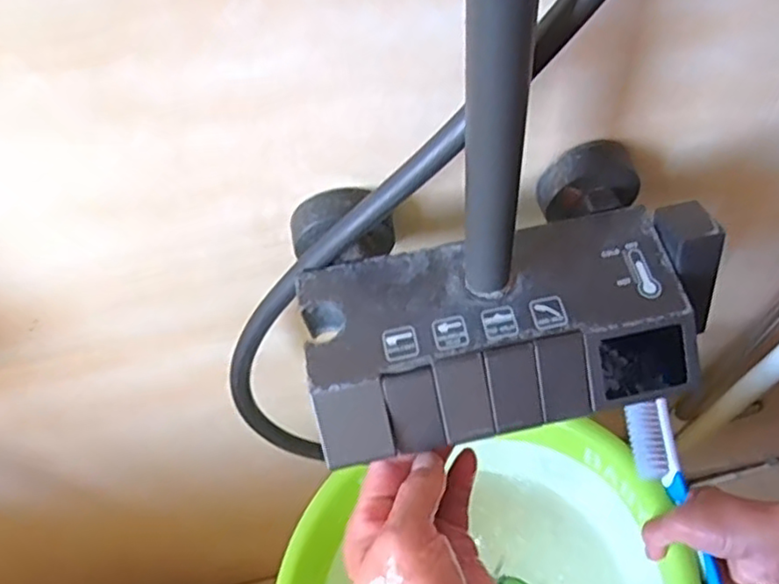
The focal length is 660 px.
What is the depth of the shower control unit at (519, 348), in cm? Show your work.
Opposite edges: (308, 332), (724, 242)
Physical size ≈ 23.0 cm
Apparent size = √((724 - 308)² + (332 - 242)²) = 426 px
Depth = focal length × physical size / apparent size = 660 × 23.0 / 426 = 35.6 cm
